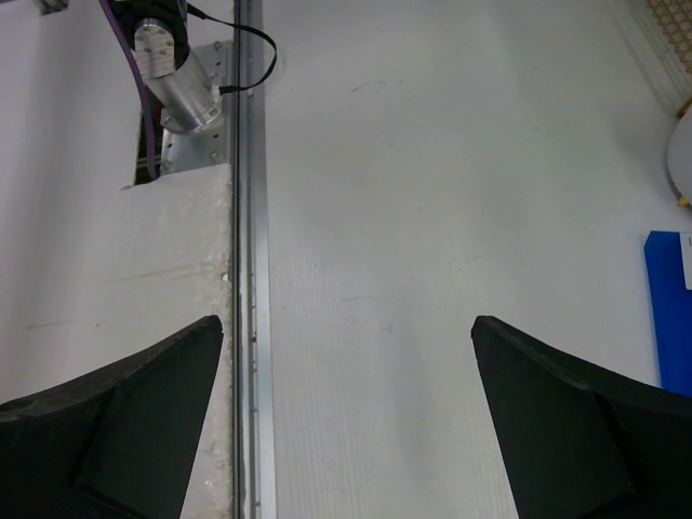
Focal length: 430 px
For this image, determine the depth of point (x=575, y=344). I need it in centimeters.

It's 36.6 centimeters away.

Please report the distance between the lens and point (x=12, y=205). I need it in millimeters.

I'd estimate 531 millimeters.

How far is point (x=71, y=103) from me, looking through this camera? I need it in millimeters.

Roughly 582 millimeters from the viewpoint.

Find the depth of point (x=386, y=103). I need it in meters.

The depth is 0.497 meters.

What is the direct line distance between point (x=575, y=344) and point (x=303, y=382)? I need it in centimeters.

Straight line: 24.4 centimeters.

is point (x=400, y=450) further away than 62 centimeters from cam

no

